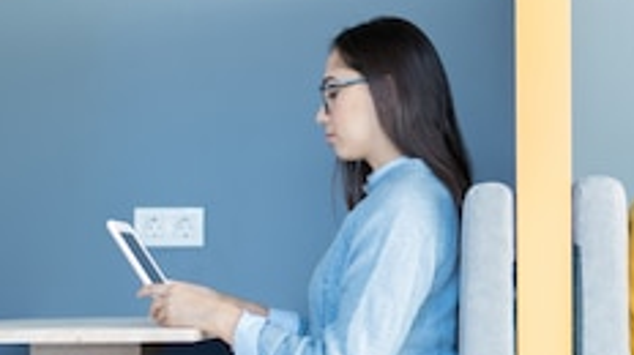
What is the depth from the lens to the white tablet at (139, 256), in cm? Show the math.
Edges: (113, 219), (157, 284)
Actual span across the view ≈ 15.2 cm
Apparent span = √((157 - 113)² + (284 - 219)²) = 78 px
Focal length ≈ 1390 px
Depth = focal length · actual span / apparent span = 1390 · 15.2 / 78 = 270.9 cm
